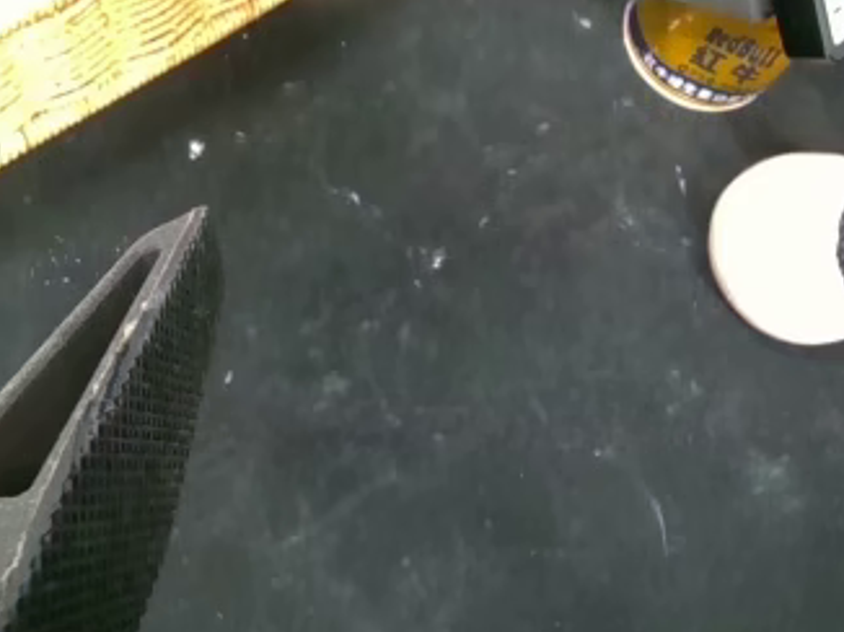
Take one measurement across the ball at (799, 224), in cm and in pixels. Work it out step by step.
True size ≈ 7.0 cm
Edges: (768, 335), (819, 153)
Size in the image = √((819 - 768)² + (335 - 153)²) = 189 px
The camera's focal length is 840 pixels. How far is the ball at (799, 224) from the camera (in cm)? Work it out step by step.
Distance from the camera = focal length · true size / size in the image = 840 · 7.0 / 189 = 31.1 cm
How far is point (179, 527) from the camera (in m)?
0.25
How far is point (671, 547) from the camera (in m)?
0.27
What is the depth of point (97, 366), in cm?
8.4
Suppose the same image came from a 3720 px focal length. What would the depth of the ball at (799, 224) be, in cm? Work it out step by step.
Distance from the camera = focal length · true size / size in the image = 3720 · 7.0 / 189 = 137.8 cm
